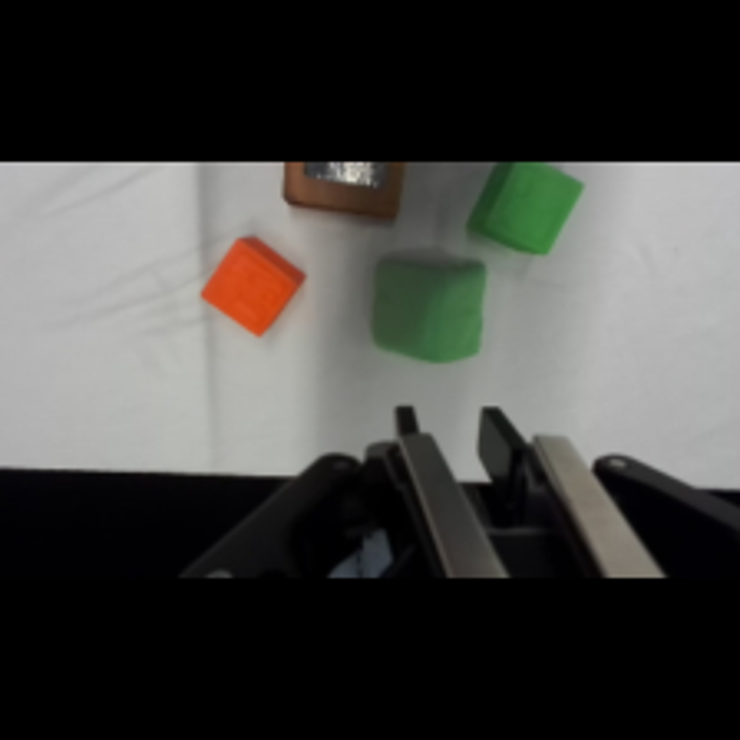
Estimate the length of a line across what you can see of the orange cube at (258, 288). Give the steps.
True size ≈ 5.8 cm
Edge pixels: (220, 261), (284, 307)
Size in the image = sqrt((284 - 220)^2 + (307 - 261)^2) = 79 px
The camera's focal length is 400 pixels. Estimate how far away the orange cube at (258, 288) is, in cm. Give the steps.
Depth = focal length * true size / size in the image = 400 * 5.8 / 79 = 29.4 cm
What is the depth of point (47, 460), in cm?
39.8
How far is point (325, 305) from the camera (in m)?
0.363
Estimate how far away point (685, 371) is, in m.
0.398
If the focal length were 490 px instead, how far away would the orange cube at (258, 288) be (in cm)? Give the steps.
Depth = focal length * true size / size in the image = 490 * 5.8 / 79 = 36.0 cm
